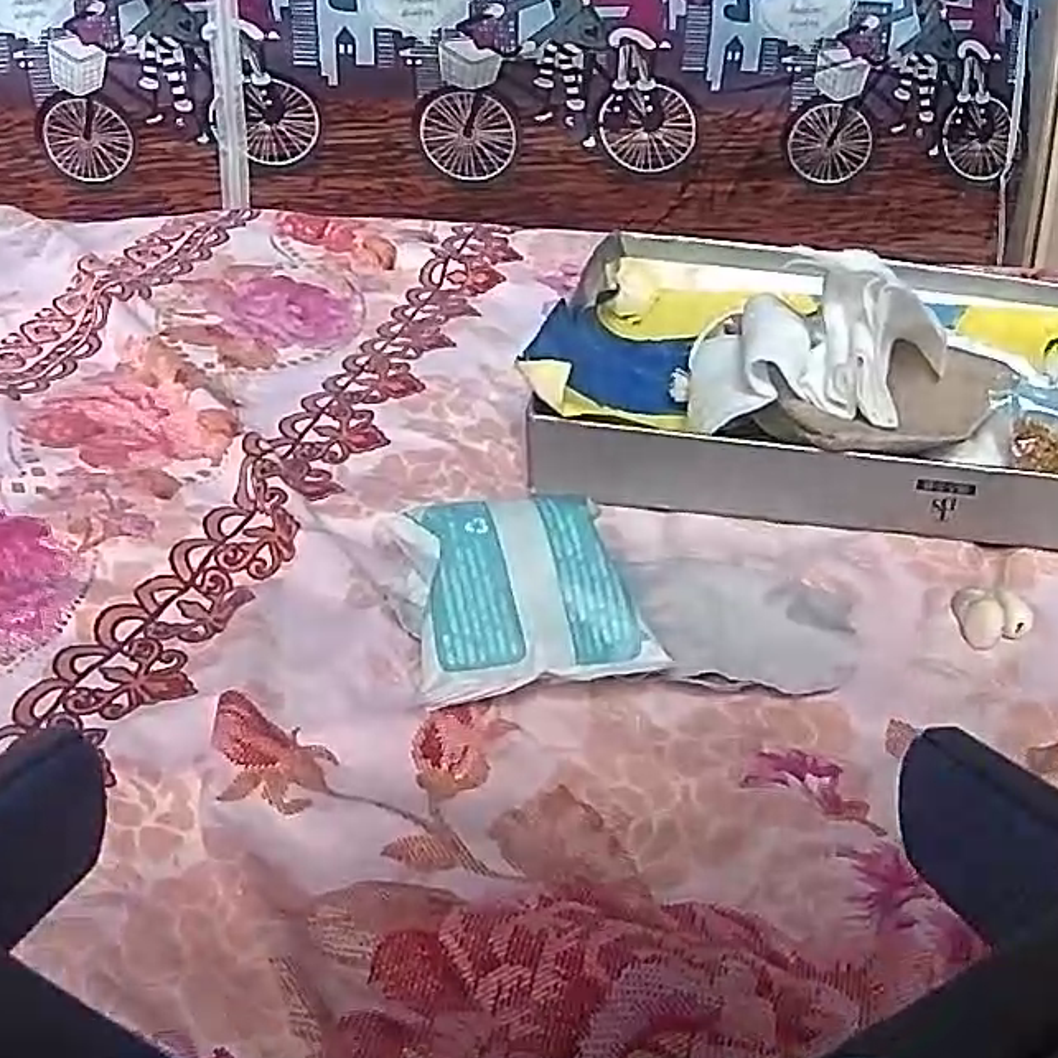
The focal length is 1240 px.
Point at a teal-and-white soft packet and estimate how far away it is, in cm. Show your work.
Pixel: (526, 600)
Opposite edges: (420, 607), (624, 578)
Size in the image = sqrt((624 - 420)^2 + (607 - 578)^2) = 206 px
Physical size ≈ 7.2 cm
Distance from the camera = focal length * physical size / size in the image = 1240 * 7.2 / 206 = 43.3 cm
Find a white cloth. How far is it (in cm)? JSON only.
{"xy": [833, 338], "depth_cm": 53.4}
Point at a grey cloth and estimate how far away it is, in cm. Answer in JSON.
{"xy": [740, 623], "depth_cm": 44.8}
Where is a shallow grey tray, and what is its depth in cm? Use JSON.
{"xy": [933, 500], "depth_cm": 50.6}
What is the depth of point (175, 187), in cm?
133.0
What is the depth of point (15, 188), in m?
1.329
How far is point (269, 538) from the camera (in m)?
0.490
